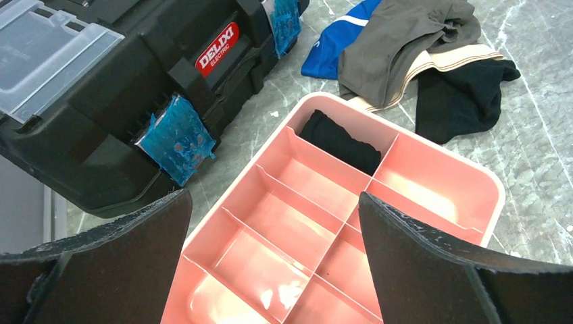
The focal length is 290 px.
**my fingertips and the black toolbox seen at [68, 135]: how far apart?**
~174mm

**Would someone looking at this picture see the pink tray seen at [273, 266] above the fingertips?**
no

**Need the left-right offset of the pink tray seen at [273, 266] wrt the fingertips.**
left 9mm

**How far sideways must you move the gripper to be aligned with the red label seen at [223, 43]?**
left 65mm

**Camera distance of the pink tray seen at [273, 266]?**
~346mm

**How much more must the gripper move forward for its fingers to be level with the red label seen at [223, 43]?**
~227mm

